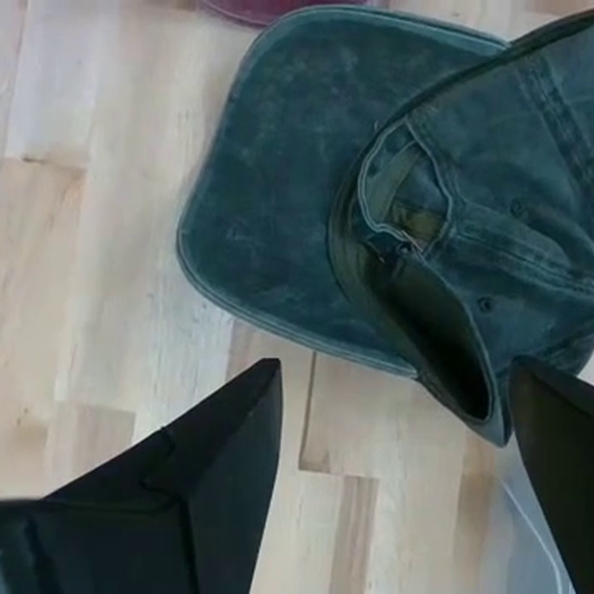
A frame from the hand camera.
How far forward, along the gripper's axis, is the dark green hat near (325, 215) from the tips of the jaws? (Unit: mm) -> 179 millimetres
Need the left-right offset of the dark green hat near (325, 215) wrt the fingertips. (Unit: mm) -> left: 26 millimetres
